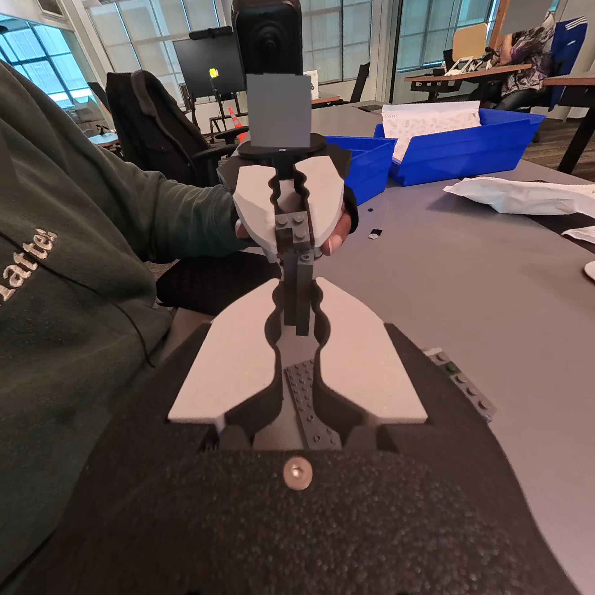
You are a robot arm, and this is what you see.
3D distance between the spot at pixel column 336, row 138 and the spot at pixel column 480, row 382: 61 centimetres.
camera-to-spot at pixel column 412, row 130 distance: 65 centimetres.
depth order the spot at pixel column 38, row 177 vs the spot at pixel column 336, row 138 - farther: The spot at pixel column 336, row 138.
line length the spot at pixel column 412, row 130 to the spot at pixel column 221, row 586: 83 centimetres.
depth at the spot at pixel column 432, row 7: 490 centimetres.
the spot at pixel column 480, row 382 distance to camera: 22 centimetres.
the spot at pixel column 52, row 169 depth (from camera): 24 centimetres.
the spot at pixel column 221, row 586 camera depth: 4 centimetres.
